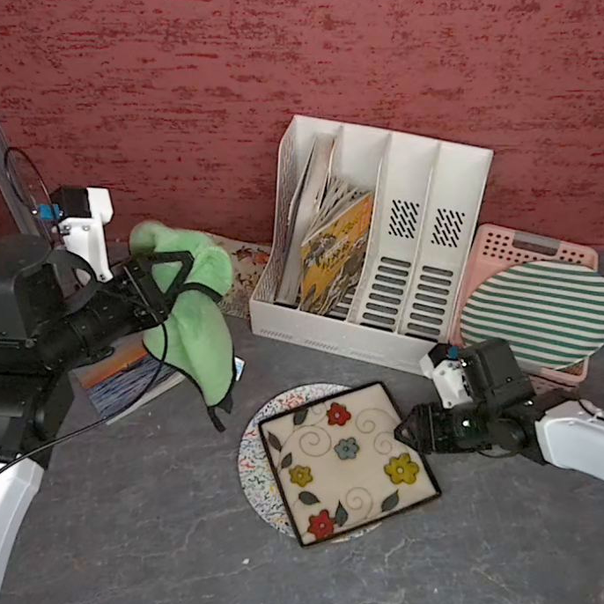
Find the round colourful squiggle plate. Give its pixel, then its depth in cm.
(260, 480), 92.5 cm
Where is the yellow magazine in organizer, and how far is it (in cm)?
(329, 259), 101.1 cm
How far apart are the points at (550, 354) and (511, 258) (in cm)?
24.0
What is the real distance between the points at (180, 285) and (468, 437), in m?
0.411
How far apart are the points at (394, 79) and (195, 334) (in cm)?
55.8
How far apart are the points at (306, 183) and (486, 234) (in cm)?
37.7
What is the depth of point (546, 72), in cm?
98.7
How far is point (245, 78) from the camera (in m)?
1.000
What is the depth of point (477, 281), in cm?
117.4
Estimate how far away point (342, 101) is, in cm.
103.3
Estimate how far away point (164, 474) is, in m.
0.938
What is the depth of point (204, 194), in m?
1.179
